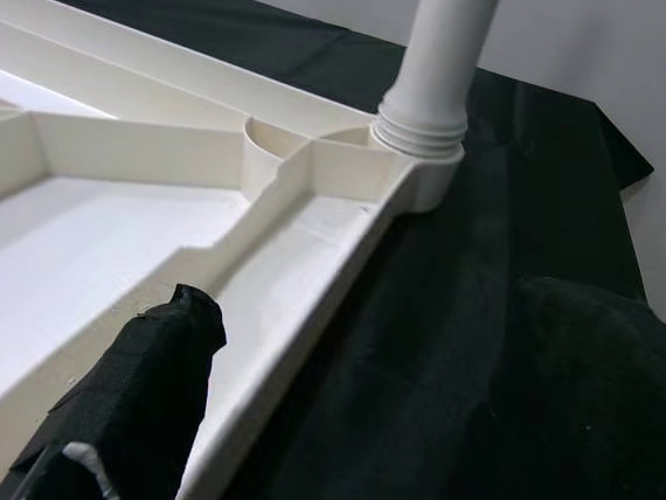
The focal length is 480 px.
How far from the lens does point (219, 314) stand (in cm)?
10.2

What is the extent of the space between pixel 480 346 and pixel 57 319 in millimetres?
165

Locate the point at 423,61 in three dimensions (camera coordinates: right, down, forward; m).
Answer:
(0.047, -0.097, 0.246)

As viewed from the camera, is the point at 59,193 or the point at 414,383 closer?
the point at 414,383

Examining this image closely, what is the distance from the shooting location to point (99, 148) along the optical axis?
0.238 m

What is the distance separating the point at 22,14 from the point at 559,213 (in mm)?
382

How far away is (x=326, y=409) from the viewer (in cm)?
16.2

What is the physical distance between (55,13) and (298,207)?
9.16 inches

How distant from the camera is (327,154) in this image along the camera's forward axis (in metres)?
0.256

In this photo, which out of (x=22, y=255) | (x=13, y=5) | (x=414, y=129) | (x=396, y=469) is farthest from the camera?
(x=13, y=5)

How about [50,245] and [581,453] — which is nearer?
[581,453]

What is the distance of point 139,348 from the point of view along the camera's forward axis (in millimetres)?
73

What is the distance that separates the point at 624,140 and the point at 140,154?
1.861 ft

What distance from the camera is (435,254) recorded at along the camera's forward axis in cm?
23.7

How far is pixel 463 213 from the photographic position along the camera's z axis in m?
0.271

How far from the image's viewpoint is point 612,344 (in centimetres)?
7.4

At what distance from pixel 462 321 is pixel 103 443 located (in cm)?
16.8

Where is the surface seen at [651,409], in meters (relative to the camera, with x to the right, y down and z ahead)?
(0.045, 0.022, 0.066)

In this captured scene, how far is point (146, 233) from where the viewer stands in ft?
0.729

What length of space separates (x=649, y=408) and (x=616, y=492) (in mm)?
14

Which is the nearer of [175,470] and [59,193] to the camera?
[175,470]

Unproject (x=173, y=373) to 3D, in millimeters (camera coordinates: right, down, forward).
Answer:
(-26, 20, 78)

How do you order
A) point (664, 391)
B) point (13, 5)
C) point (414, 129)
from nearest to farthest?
1. point (664, 391)
2. point (414, 129)
3. point (13, 5)
